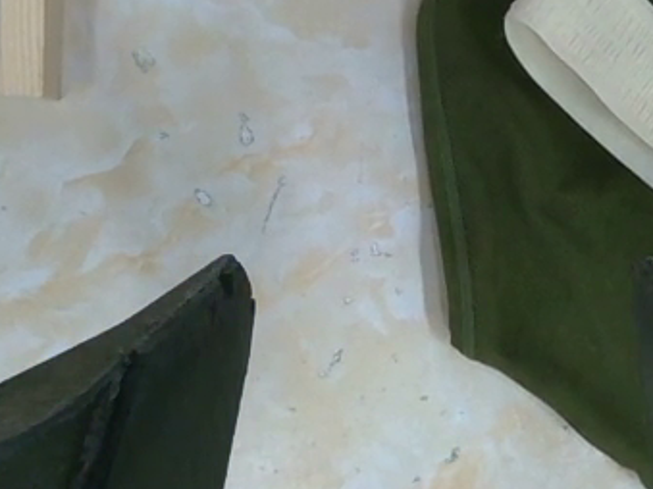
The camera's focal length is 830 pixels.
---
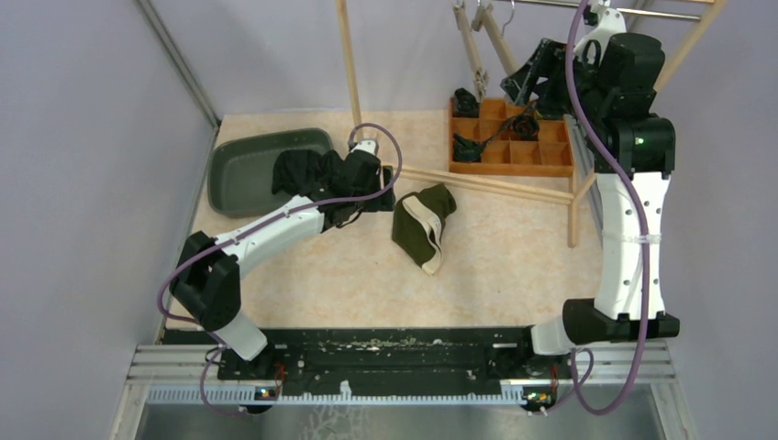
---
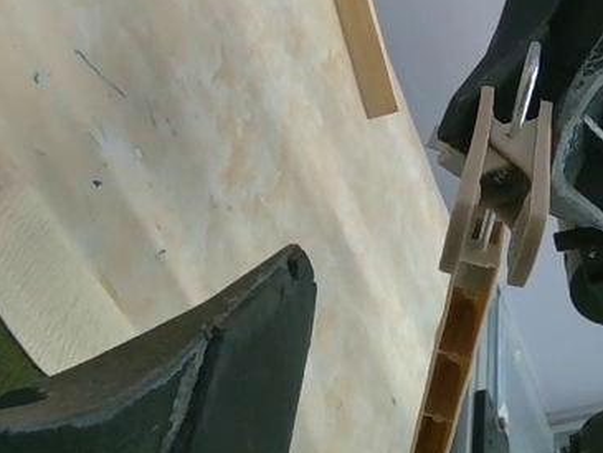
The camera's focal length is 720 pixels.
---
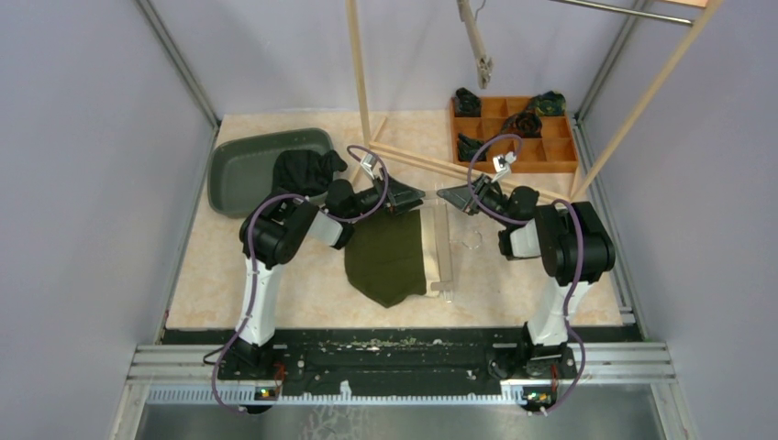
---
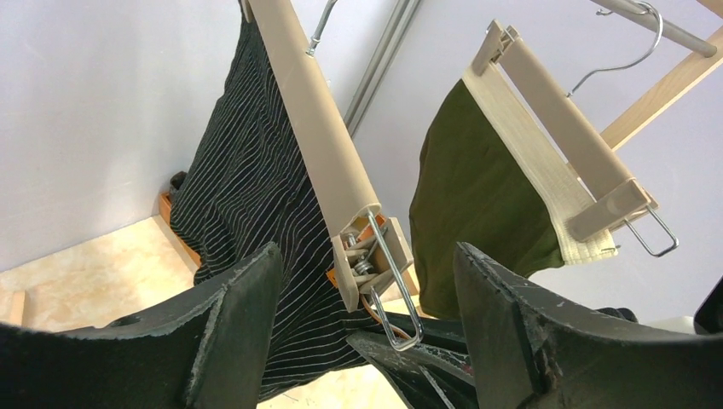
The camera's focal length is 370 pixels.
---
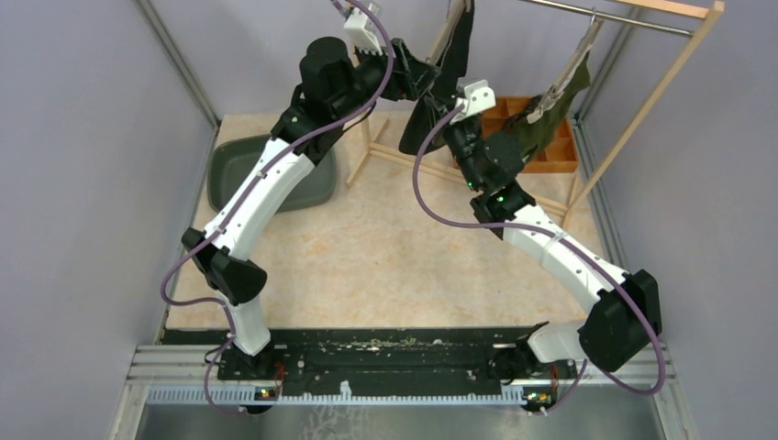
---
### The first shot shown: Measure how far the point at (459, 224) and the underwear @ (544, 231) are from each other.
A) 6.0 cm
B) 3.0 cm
B)

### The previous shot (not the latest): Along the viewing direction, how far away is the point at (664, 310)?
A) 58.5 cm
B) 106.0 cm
A)

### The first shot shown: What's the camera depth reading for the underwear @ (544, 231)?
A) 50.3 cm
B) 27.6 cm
B)

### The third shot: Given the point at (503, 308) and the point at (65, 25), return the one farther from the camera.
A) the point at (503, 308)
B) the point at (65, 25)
A)

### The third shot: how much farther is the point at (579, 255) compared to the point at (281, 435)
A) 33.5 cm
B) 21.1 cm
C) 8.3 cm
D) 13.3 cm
B)

